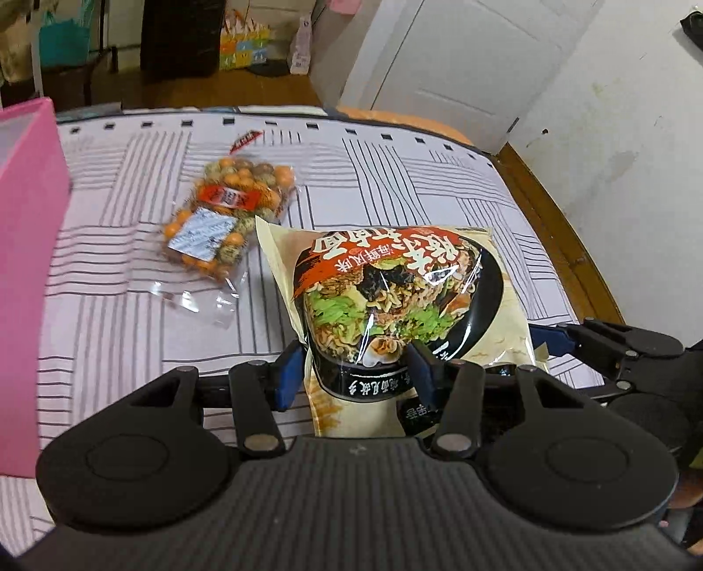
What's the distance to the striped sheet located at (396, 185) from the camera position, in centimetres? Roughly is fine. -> 38 centimetres.
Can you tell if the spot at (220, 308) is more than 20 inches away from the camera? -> No.
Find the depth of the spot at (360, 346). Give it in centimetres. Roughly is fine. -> 13 centimetres.
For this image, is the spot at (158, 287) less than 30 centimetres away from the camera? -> Yes.
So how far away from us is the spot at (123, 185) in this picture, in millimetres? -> 254 millimetres.
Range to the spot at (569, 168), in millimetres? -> 1244 millimetres.
